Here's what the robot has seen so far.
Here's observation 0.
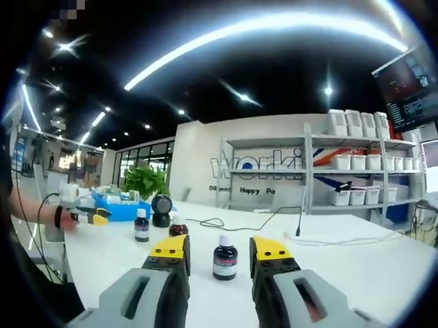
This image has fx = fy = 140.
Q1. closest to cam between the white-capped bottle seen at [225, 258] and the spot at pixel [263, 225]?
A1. white-capped bottle seen at [225, 258]

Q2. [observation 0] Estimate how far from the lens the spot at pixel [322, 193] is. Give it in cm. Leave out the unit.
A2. 214

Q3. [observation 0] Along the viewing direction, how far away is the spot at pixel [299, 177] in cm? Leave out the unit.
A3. 247

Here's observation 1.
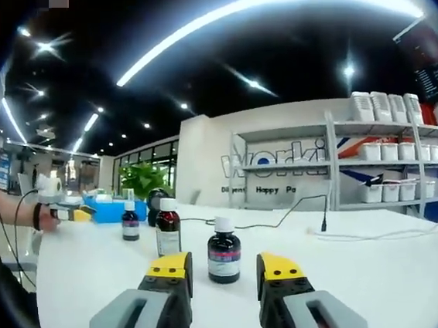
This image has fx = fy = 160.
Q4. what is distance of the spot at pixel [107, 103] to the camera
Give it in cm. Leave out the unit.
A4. 319

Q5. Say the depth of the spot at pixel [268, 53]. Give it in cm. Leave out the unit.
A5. 207

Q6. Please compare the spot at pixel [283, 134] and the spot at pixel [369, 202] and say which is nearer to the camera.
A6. spot at pixel [369, 202]

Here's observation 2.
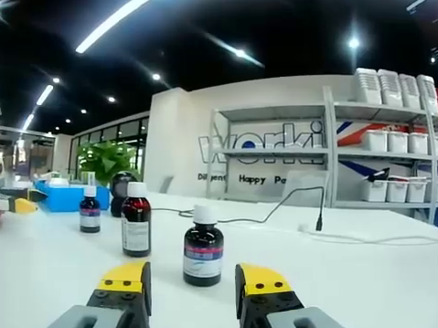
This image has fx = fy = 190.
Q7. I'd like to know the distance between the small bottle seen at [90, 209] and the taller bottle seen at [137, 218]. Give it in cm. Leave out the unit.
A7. 16

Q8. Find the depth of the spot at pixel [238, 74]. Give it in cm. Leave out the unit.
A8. 313

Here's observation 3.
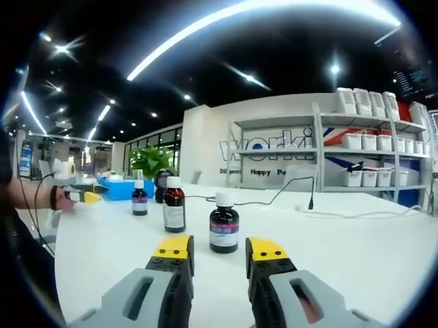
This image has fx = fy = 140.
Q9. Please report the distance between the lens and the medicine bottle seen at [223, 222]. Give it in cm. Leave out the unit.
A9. 20

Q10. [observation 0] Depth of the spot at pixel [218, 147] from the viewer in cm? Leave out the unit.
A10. 329

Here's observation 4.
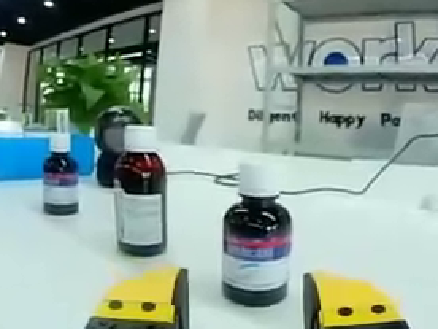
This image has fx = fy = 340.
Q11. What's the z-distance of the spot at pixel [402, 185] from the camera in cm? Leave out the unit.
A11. 65

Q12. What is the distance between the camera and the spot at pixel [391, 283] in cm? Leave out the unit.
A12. 23

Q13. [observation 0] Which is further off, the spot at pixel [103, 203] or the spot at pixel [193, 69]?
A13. spot at pixel [193, 69]

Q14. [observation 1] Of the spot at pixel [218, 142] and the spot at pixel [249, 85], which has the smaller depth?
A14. spot at pixel [249, 85]

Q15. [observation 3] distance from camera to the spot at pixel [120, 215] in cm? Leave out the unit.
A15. 31

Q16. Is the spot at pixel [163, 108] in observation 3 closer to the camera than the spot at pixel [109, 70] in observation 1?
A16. no

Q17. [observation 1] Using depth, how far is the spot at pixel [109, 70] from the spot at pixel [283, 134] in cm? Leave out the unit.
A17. 338

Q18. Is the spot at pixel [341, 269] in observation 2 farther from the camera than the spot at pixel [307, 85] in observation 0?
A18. no

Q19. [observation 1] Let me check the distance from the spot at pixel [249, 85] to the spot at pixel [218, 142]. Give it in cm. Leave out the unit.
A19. 133

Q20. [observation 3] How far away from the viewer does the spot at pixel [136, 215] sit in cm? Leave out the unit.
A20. 33

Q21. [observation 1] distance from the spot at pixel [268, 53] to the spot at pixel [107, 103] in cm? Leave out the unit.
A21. 372

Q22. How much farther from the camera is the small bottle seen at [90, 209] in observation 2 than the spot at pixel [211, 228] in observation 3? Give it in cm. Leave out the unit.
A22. 11

